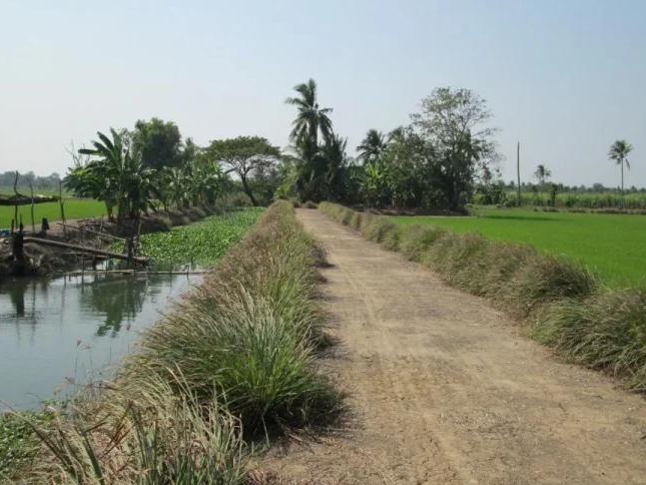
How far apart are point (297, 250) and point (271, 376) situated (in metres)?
8.53

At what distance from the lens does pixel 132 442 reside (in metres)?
3.84

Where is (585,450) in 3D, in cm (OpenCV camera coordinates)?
(213, 169, 526)

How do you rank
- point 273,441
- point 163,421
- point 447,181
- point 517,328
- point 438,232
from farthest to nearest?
point 447,181
point 438,232
point 517,328
point 273,441
point 163,421

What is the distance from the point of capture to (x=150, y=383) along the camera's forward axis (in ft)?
17.3

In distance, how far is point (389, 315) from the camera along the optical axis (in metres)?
11.1

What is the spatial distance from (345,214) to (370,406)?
116 ft

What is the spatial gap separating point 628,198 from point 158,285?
220 ft

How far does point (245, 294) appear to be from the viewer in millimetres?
7527

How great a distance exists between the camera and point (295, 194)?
67081mm

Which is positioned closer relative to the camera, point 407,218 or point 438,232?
point 438,232

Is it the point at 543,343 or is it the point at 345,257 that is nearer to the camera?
the point at 543,343

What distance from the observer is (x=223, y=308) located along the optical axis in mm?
6823

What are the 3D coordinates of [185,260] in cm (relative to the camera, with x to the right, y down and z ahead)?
(-543, 69, 2541)

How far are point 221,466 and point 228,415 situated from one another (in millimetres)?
793

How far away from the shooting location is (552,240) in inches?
975

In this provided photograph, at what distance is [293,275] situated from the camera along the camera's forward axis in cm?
1012

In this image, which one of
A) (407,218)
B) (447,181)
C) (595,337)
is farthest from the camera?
(447,181)

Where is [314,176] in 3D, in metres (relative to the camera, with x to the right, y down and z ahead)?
(-0.80, -6.58, 64.47)

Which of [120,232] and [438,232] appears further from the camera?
[120,232]

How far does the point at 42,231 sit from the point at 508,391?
73.1 feet

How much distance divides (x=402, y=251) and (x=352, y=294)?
27.9 ft

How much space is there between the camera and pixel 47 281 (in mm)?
20073
